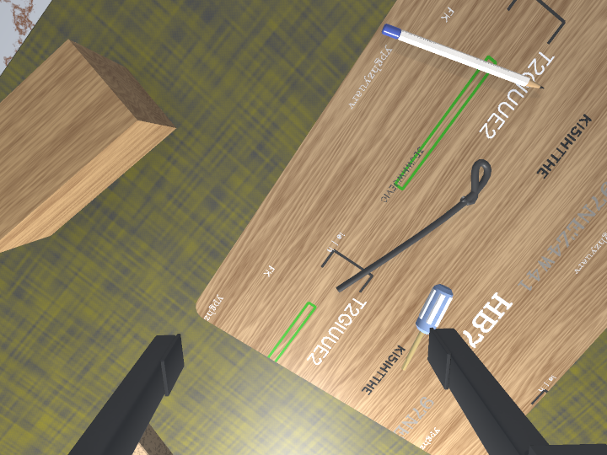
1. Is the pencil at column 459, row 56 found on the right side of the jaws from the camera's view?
yes
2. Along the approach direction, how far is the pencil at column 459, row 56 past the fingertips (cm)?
13.9
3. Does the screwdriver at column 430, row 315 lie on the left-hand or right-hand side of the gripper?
right
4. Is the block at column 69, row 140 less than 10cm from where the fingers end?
no
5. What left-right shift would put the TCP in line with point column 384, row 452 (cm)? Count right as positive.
7.7
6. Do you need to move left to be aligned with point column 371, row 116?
no
